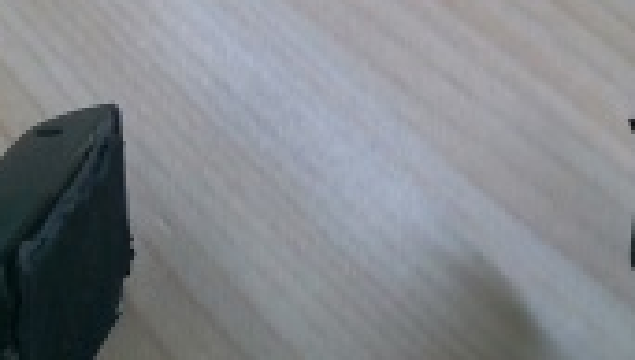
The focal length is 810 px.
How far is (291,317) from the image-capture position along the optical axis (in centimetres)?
11.7

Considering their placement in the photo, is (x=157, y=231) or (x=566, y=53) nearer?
(x=157, y=231)

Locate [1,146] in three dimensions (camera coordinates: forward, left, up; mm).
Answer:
(117, 46, 5)

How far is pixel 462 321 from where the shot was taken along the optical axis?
0.399ft

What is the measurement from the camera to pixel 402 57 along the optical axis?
13.3 cm

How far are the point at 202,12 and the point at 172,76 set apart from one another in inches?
0.49

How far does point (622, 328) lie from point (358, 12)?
0.07m

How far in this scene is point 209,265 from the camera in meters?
0.12

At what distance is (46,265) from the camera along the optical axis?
2.71 inches

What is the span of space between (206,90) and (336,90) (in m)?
0.02

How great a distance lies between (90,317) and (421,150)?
65 mm

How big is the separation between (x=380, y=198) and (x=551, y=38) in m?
0.04

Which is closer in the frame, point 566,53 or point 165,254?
point 165,254

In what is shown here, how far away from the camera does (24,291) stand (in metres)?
0.07

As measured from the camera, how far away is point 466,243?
0.13 m

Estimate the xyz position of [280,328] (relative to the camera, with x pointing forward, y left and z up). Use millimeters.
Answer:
(116, 5, -21)

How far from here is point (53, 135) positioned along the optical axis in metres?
0.09

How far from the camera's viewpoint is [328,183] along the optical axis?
0.12 meters

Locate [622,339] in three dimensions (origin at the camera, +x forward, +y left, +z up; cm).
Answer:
(12.6, -4.6, -2.4)

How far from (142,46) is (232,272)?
3.8cm
